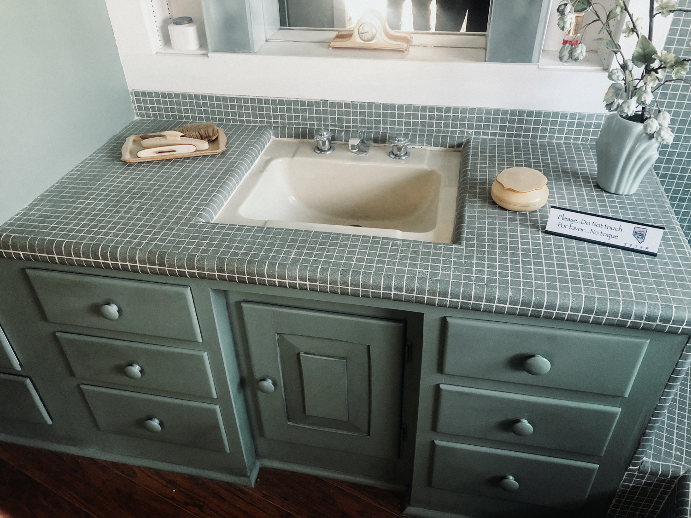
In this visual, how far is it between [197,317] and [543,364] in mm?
733

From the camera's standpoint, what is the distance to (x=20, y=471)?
5.18 feet

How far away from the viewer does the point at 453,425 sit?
3.92ft

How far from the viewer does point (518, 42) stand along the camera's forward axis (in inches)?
52.7

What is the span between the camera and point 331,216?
1569 mm

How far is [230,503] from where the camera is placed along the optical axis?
4.91 ft

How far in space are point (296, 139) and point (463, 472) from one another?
1021mm

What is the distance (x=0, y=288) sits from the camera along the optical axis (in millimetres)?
1253

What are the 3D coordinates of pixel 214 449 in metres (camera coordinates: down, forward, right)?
(0.52, 1.45, -0.36)

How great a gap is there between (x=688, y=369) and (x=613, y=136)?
81 cm

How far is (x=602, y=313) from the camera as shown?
95cm

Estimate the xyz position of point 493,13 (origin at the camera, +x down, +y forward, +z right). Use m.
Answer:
(-0.60, 1.31, 0.36)

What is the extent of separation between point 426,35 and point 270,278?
880 mm

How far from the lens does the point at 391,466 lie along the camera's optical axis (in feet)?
4.71

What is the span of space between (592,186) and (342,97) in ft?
2.31

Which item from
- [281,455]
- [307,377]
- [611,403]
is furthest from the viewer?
[281,455]

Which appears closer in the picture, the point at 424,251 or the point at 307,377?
the point at 424,251

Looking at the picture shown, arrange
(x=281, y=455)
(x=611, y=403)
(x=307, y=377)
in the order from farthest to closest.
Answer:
(x=281, y=455) → (x=307, y=377) → (x=611, y=403)

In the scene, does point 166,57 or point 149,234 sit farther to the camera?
point 166,57

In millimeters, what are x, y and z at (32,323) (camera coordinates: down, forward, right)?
(158, 1301, -764)

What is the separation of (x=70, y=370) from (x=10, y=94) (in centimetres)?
68

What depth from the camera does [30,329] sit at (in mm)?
1313
